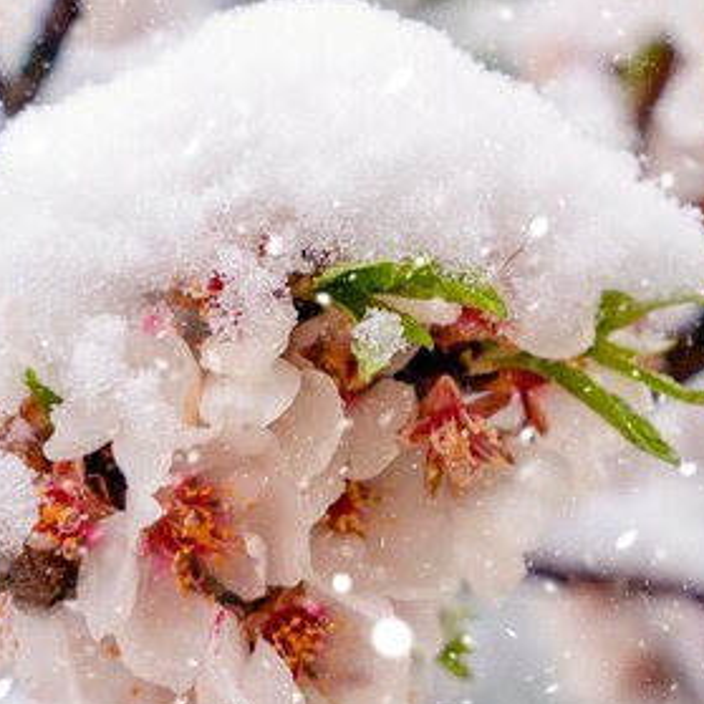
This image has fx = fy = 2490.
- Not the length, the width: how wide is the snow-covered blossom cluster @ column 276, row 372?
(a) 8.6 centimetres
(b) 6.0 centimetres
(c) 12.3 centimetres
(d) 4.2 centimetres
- (a)
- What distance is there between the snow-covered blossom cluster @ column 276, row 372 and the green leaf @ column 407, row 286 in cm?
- 1.7 centimetres
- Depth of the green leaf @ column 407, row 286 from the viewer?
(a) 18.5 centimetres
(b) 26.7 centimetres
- (b)
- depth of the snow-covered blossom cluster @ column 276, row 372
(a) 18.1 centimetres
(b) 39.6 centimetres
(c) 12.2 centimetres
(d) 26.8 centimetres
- (d)
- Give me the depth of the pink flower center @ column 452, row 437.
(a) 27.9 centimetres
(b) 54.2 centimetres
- (a)
